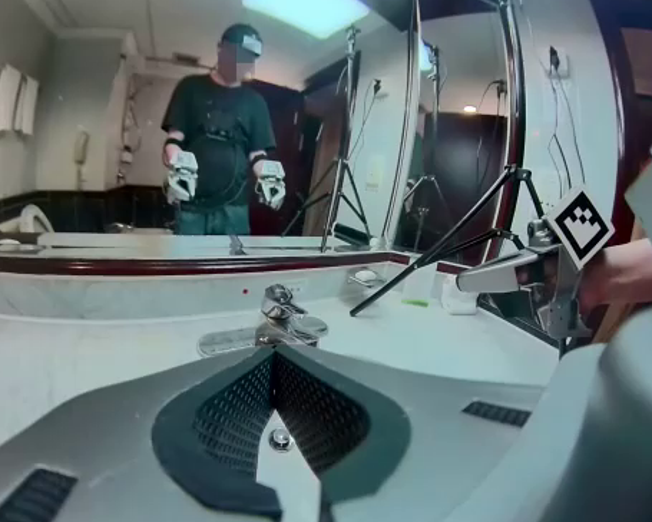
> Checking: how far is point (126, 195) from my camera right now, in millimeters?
1306
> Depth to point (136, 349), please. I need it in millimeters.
257
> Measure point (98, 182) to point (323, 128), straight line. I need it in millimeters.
1811
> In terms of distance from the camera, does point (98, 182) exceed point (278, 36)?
No
